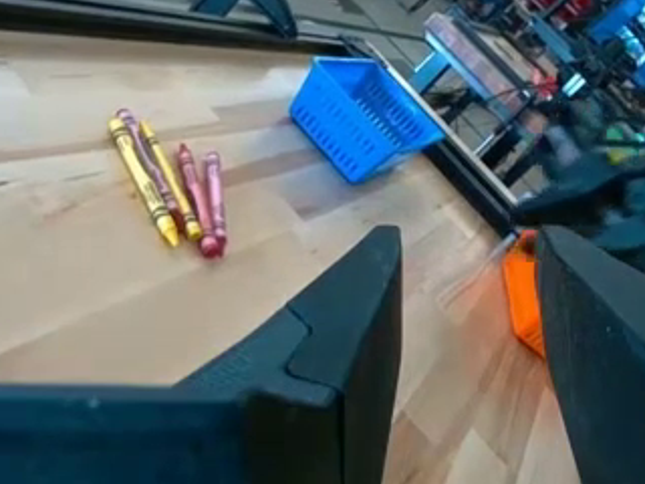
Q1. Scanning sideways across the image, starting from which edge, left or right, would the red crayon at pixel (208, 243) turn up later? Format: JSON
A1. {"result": "right"}

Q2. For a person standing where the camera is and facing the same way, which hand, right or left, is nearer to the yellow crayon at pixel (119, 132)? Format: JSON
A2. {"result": "left"}

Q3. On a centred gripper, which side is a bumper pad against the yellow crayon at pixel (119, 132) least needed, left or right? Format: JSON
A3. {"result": "right"}

